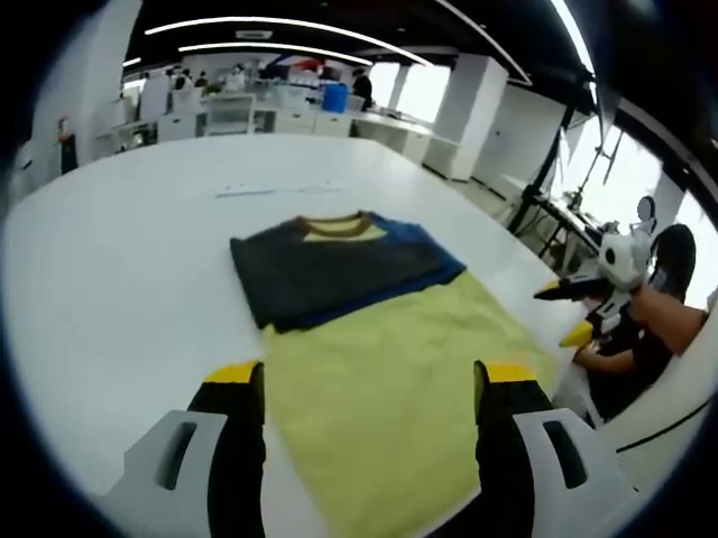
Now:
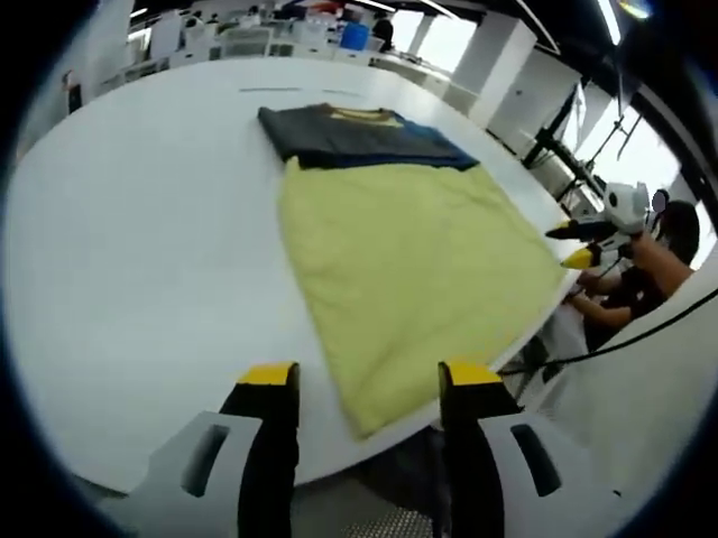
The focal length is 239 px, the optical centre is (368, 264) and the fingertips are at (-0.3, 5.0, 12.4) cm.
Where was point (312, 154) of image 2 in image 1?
[289, 317]
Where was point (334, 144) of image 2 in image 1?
[311, 293]
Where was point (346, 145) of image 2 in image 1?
[323, 291]
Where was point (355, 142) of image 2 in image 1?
[333, 286]
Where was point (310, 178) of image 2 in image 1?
[287, 348]
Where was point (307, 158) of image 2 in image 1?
[284, 322]
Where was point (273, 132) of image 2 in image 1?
[246, 282]
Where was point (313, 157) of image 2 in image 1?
[290, 320]
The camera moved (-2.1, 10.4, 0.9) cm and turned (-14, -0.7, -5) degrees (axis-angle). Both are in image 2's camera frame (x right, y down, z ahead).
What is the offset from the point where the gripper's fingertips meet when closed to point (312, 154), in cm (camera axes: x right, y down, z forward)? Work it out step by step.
In image 1: (289, 317)
Lens distortion: too large to triangulate
Estimated depth ≈ 22.2 cm
Right of the camera ≈ -5.8 cm
Down from the camera ≈ -11.3 cm
From the fingertips = (right, down, depth) − fingertips = (-5.8, -11.3, 22.2) − (-0.3, 5.0, 12.4) = (-5.5, -16.3, 9.8) cm
Between the fingers? no
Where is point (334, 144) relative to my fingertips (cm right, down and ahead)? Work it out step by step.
In image 1: (311, 293)
Lens distortion: too large to triangulate
Estimated depth ≈ 25.5 cm
Right of the camera ≈ -4.0 cm
Down from the camera ≈ -14.3 cm
From the fingertips = (right, down, depth) − fingertips = (-4.0, -14.3, 25.5) − (-0.3, 5.0, 12.4) = (-3.7, -19.3, 13.1) cm
Between the fingers? no
